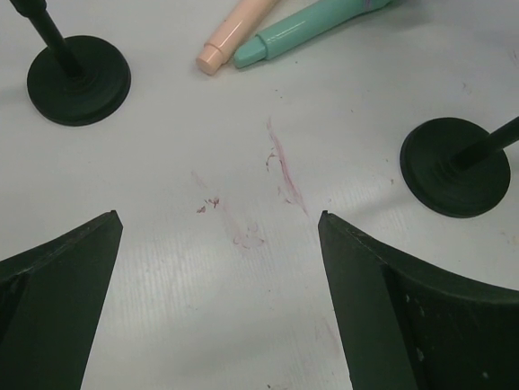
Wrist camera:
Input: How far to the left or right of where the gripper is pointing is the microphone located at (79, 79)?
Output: Should be 6.3 inches to the left.
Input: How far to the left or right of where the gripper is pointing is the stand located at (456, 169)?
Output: Should be 9.2 inches to the right.
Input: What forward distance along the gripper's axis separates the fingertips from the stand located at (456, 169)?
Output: Approximately 6.0 inches.
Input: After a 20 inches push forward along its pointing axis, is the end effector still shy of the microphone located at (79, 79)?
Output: Nope.
